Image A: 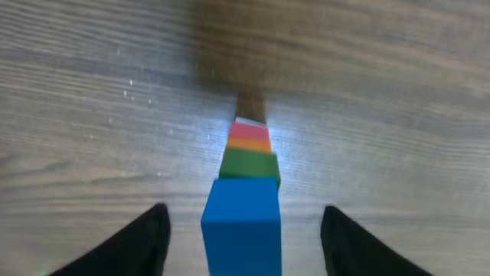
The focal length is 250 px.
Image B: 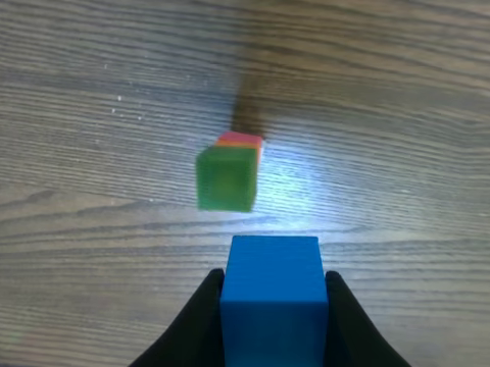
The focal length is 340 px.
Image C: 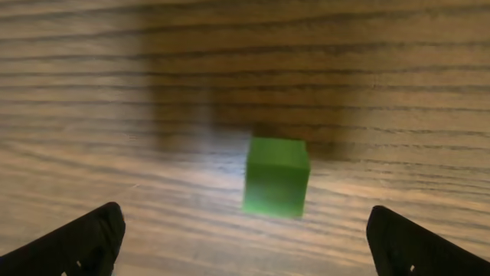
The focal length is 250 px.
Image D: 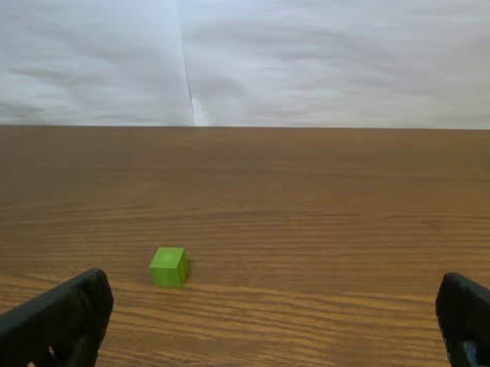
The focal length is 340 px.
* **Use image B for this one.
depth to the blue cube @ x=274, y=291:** 8.0 centimetres
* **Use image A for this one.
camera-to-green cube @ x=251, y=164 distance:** 12.6 centimetres
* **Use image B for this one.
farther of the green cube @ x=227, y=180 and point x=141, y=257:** point x=141, y=257
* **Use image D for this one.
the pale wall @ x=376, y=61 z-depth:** 54.3 centimetres
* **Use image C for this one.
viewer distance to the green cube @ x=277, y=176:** 10.5 centimetres
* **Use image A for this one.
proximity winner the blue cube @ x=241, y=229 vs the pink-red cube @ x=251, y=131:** the blue cube
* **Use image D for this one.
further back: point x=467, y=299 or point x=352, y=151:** point x=352, y=151
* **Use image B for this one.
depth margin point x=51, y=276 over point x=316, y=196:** 5.2 centimetres
